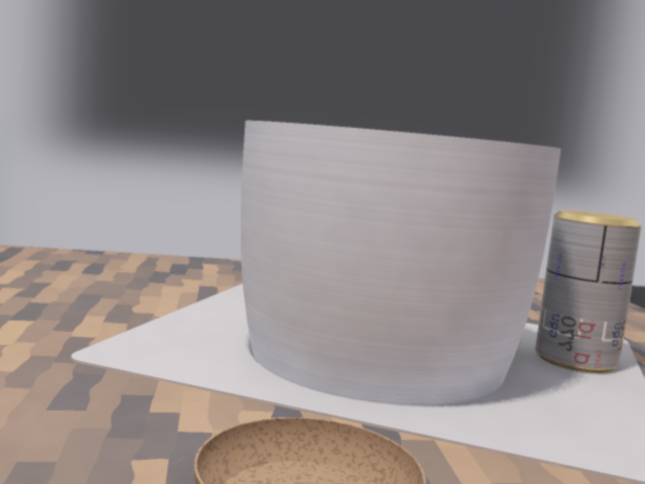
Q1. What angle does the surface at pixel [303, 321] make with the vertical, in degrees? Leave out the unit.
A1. 10

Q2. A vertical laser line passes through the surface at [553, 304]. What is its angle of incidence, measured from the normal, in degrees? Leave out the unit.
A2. 90

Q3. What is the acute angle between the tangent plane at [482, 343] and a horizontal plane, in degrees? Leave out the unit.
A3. 80

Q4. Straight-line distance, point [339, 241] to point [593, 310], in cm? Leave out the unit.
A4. 23.6

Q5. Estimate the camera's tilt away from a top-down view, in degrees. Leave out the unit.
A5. 82

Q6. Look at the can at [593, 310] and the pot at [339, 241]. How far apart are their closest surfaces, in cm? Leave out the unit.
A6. 2.6

